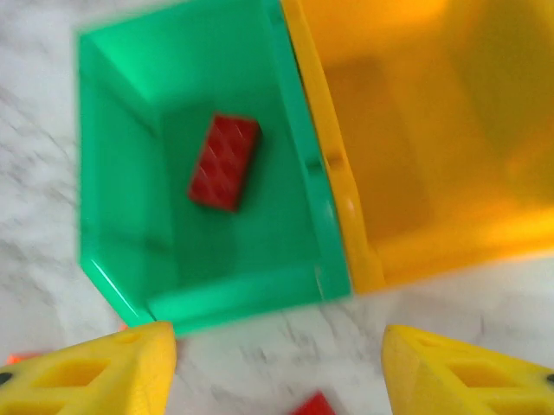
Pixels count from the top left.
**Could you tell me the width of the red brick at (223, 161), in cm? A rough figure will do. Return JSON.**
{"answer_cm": 3}

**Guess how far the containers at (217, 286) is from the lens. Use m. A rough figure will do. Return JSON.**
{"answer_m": 0.18}

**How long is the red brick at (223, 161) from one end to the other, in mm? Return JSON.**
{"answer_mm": 64}

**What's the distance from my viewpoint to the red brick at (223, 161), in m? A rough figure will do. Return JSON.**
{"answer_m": 0.22}

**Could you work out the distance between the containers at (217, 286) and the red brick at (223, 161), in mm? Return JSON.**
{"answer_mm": 84}

